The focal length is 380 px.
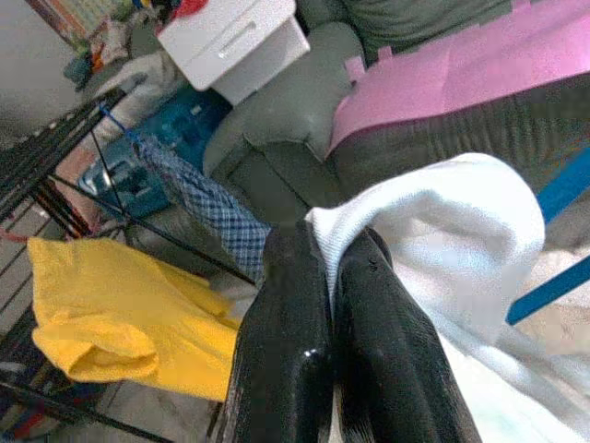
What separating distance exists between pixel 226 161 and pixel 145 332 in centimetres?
53.1

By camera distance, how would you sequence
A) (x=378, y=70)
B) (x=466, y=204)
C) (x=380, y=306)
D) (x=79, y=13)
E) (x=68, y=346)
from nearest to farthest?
(x=380, y=306) < (x=466, y=204) < (x=68, y=346) < (x=378, y=70) < (x=79, y=13)

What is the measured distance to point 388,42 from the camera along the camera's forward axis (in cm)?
102.2

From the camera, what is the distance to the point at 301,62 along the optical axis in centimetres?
98.5

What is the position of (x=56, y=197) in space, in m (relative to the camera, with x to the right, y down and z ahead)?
(-0.817, -0.080, 1.261)

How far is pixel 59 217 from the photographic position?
1.277 m

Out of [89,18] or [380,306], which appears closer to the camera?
[380,306]

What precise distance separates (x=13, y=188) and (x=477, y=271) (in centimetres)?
61.0

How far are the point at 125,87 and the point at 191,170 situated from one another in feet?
0.718

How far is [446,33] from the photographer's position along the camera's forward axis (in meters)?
0.944

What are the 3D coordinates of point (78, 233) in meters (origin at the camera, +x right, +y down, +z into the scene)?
(-0.775, 0.045, 1.319)

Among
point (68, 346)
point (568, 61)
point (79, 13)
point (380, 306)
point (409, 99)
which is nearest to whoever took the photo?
point (380, 306)

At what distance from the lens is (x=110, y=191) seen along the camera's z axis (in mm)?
1202

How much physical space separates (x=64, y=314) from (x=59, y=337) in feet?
0.123

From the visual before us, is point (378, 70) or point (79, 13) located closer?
point (378, 70)

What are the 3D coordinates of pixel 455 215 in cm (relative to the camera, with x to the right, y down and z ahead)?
(4.0, -0.1, 9.2)

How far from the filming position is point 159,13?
3.926ft

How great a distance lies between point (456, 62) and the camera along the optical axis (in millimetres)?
783

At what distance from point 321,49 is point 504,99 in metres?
0.545

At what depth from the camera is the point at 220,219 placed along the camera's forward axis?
626 millimetres

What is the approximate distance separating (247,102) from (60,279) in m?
0.669

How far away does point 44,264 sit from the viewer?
1.680 ft
